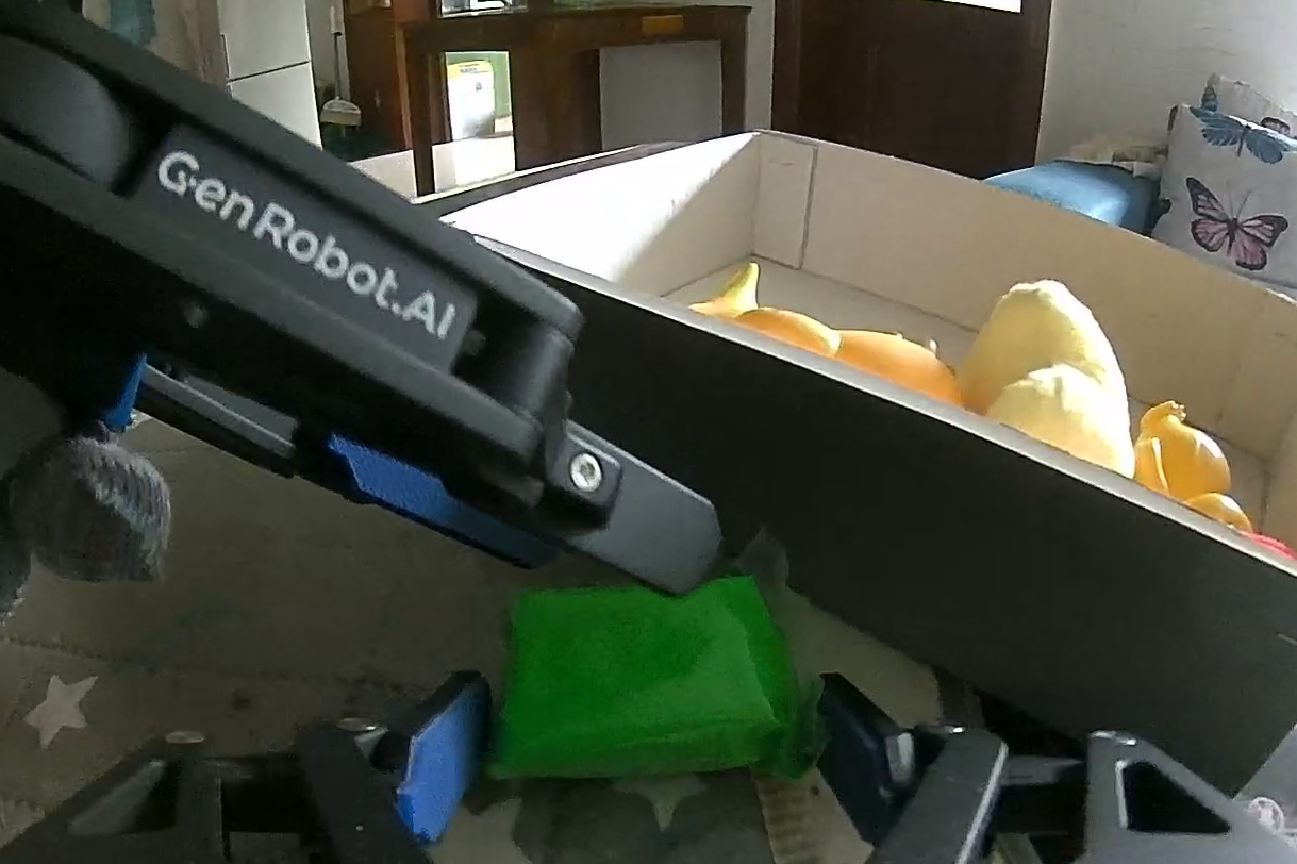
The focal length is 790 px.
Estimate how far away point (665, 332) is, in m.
0.190
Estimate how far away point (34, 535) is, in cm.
9.1
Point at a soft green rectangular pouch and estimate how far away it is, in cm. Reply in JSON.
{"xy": [649, 680], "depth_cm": 13.4}
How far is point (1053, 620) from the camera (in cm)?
15.4
